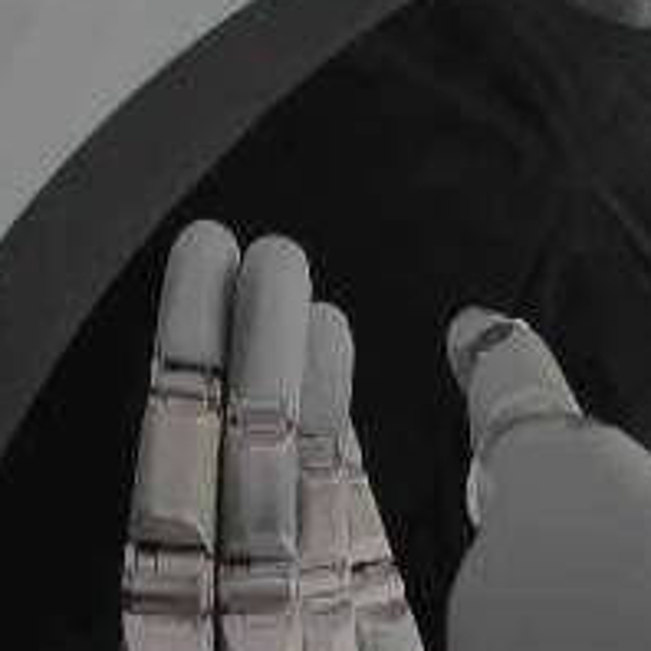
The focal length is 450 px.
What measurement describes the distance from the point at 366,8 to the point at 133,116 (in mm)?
240

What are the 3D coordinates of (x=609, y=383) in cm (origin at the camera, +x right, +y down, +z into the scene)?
(49.2, 6.0, 66.4)

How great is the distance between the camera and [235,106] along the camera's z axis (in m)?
0.309

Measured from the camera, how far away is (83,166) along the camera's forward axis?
0.205m

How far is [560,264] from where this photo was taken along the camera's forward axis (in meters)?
0.713

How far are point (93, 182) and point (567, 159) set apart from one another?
0.865 meters

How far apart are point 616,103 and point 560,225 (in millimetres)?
489

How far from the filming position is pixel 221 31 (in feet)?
0.772

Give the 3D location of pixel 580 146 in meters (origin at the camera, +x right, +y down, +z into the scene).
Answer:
(0.516, -0.341, 0.842)

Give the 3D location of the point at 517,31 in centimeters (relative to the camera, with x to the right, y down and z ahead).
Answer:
(39.1, -56.5, 90.4)

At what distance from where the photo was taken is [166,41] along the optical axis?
0.200 metres

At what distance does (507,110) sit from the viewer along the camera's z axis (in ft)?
2.626

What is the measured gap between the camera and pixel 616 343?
0.697 meters

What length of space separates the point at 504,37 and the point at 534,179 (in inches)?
12.52

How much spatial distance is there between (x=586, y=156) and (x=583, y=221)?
0.160 metres

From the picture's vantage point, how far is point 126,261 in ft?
0.992

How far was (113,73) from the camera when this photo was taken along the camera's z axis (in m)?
0.184

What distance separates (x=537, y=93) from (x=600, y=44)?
42.3cm
